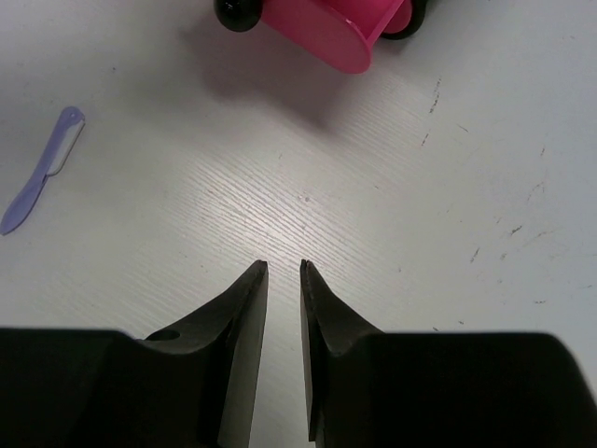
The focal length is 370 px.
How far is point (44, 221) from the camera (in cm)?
26.3
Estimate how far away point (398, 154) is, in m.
0.30
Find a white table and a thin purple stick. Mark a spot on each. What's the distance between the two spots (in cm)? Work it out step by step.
White table: pixel (448, 187), depth ≈ 30.3 cm
Thin purple stick: pixel (42, 168), depth ≈ 26.6 cm
Gap across the image ≈ 31.4 cm
Depth gap = 30.3 - 26.6 = 3.7 cm
Total distance = √(gap across the image² + depth gap²) = √(31.4² + 3.7²) = 31.6 cm
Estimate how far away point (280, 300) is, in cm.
27.0
